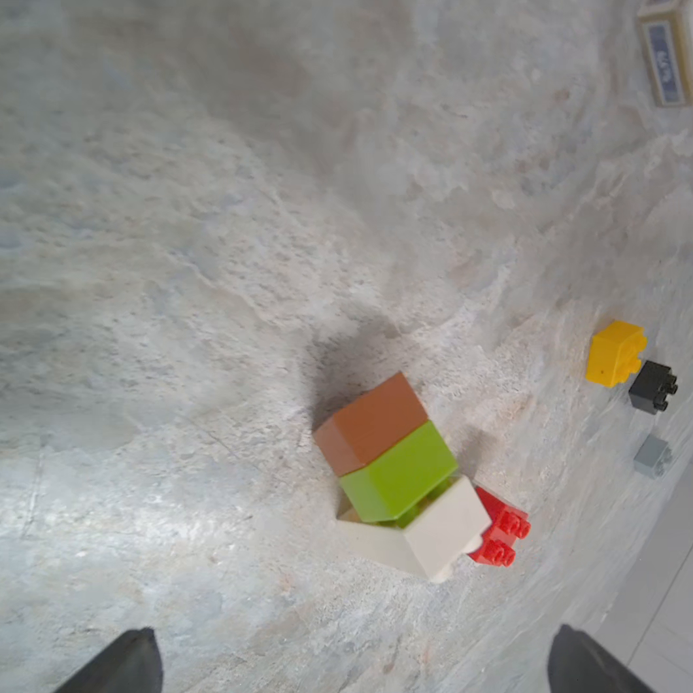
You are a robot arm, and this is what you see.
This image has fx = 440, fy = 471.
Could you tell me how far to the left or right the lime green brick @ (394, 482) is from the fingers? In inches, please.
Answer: right 0.5
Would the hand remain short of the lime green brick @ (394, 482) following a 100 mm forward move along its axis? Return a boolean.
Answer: False
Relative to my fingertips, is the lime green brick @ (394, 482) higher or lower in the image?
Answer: Higher
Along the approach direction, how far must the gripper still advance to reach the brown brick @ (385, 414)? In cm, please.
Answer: 6.6
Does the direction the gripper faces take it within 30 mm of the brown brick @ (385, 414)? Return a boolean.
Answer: True
